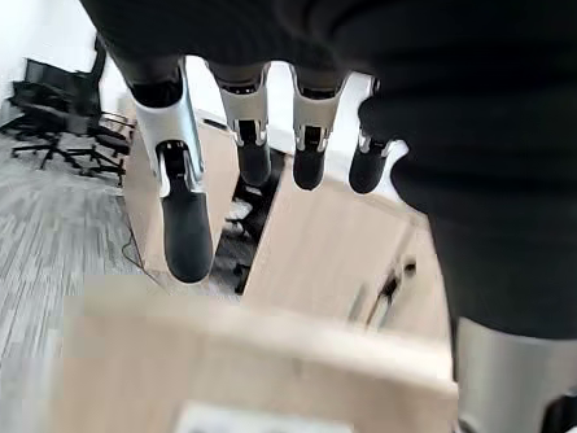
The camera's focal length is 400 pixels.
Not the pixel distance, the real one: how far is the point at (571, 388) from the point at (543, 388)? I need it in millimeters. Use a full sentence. Going straight from the point at (571, 388) to the point at (543, 388) covers 4mm.
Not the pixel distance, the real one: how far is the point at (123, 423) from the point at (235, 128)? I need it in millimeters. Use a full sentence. The segment joining the point at (123, 423) and the point at (235, 128) has a length of 137mm.
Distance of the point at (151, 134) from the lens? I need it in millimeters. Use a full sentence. The photo places the point at (151, 134) at a depth of 134mm.
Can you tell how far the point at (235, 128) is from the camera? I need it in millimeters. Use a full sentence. Seen from the camera, the point at (235, 128) lies at a depth of 191mm.
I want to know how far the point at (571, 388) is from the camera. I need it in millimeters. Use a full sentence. Looking through the camera, the point at (571, 388) is about 59mm away.
